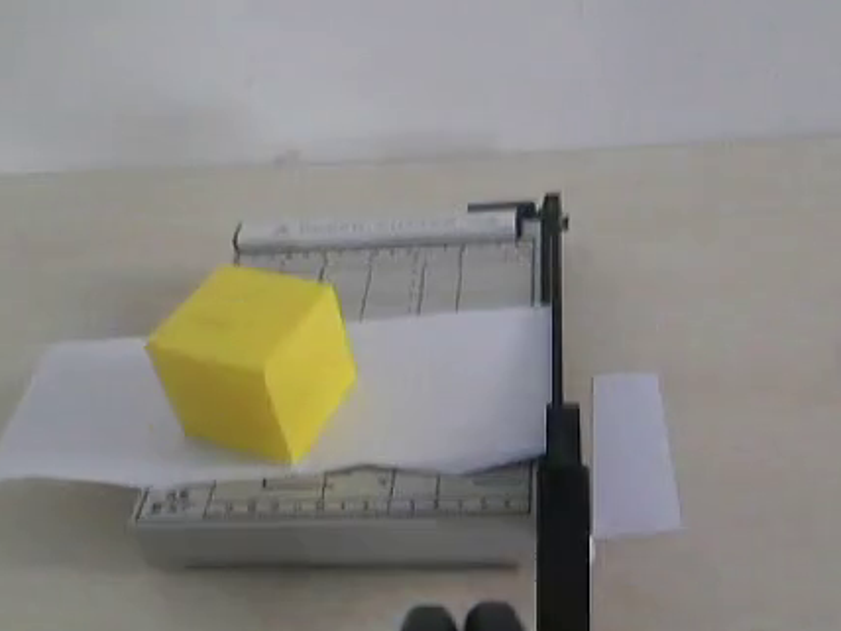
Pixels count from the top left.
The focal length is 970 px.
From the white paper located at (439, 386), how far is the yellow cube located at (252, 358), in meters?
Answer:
~0.10 meters
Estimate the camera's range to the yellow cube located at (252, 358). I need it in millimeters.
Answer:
~400 millimeters
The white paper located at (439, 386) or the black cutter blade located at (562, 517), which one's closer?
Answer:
the black cutter blade
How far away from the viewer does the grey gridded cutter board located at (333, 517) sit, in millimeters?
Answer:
~411 millimeters
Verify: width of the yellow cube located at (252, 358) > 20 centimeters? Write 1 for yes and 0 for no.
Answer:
0
